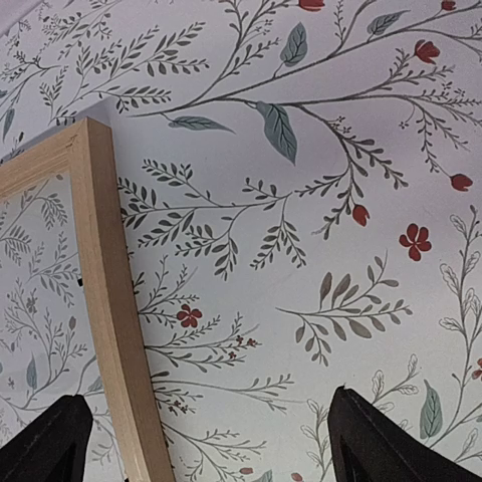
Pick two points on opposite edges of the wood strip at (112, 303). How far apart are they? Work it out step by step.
True size ≈ 2.9 cm
Opposite edges: (87, 308), (135, 299)
Size in pixels = sqrt((135 - 87)^2 + (308 - 299)^2) = 49 px
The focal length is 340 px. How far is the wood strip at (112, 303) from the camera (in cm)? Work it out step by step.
Distance from the camera = focal length * true size / size in pixels = 340 * 2.9 / 49 = 20.1 cm
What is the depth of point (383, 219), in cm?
15.1
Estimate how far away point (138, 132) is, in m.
0.21
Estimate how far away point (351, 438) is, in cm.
7.6
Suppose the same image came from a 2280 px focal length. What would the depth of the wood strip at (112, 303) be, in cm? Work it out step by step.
Distance from the camera = focal length * true size / size in pixels = 2280 * 2.9 / 49 = 134.9 cm
